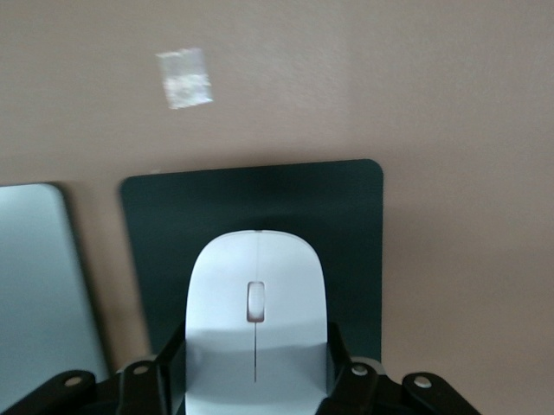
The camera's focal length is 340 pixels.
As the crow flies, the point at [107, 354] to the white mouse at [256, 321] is 157 mm.
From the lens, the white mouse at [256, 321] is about 135 mm away.
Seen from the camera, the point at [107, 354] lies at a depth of 231 mm.
